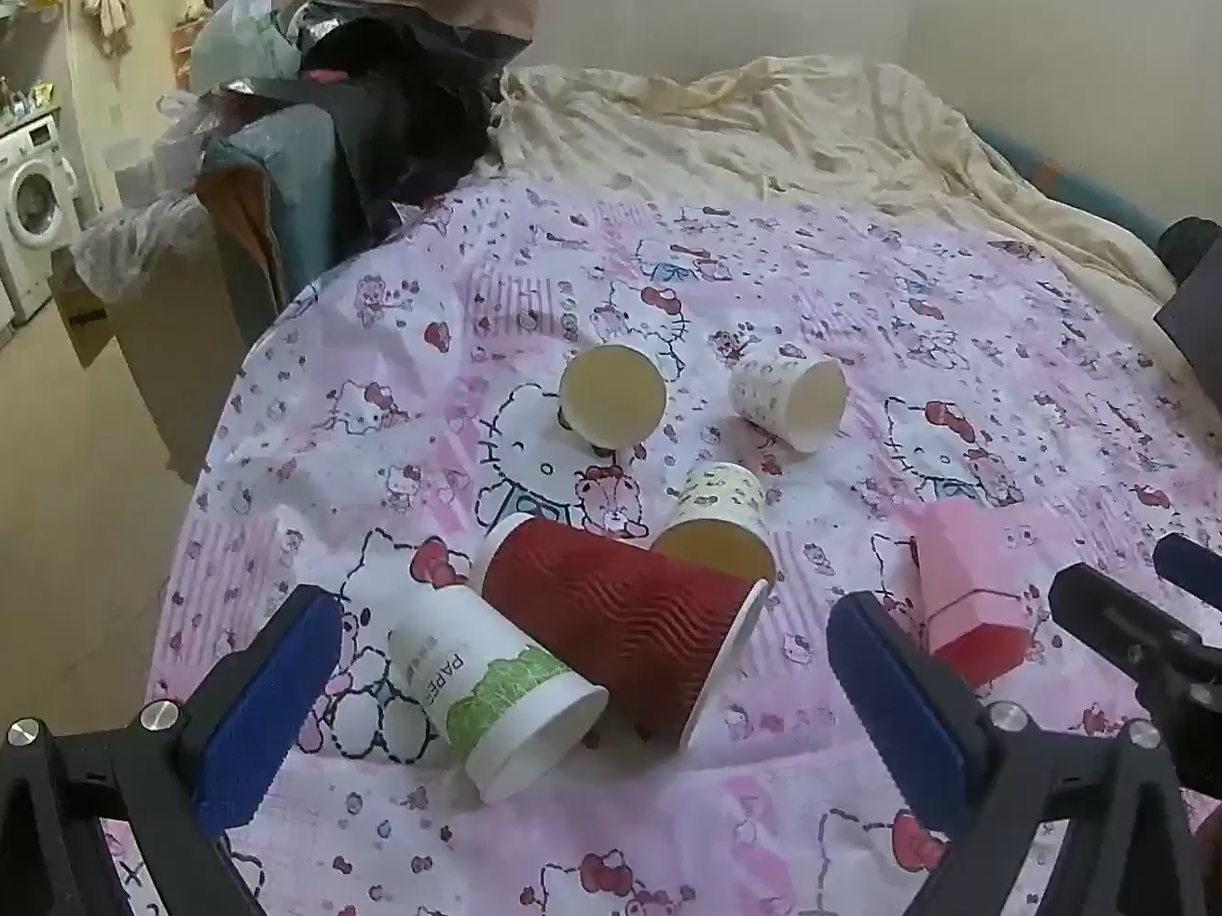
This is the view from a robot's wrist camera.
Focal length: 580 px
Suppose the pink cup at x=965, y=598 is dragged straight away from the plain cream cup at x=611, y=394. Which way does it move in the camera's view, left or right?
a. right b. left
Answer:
a.
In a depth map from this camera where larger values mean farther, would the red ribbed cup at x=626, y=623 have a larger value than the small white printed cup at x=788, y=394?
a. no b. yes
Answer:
a.
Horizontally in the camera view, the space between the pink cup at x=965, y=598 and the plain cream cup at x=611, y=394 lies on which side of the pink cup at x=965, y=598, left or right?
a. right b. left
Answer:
b.
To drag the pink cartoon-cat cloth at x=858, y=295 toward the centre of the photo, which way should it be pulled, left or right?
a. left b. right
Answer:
a.
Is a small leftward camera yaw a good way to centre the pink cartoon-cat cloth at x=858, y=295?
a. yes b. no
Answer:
b.
